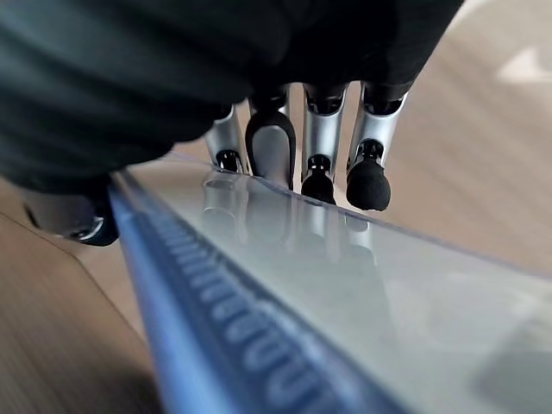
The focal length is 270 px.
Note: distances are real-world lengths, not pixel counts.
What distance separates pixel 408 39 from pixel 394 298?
0.200ft

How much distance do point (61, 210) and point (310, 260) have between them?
0.07 metres

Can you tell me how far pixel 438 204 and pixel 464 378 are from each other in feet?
1.30

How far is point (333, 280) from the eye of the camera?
0.219ft

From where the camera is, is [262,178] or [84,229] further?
[262,178]

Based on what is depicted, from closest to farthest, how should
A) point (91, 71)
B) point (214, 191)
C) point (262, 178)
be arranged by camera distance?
point (91, 71), point (214, 191), point (262, 178)

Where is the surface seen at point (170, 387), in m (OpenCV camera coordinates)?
(-0.016, 0.030, 0.048)

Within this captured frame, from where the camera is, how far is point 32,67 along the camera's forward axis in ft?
0.13

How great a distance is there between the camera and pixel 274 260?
0.07 m

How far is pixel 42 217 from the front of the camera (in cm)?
6.8

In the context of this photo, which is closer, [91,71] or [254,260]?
[91,71]

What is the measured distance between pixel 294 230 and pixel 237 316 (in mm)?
46

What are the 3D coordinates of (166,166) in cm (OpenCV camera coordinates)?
(-3.3, -1.8, 9.3)

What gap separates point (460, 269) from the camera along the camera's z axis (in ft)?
0.27

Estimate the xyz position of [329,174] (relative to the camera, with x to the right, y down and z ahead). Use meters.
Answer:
(0.037, -0.025, 0.150)

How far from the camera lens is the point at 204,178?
0.10 metres

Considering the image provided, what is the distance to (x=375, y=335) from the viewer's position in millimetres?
56

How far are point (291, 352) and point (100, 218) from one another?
6.2 cm

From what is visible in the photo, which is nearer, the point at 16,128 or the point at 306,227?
the point at 16,128

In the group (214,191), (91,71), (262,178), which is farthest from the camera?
(262,178)

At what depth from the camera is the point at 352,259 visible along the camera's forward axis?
0.249 ft

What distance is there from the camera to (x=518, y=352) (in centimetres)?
6.2
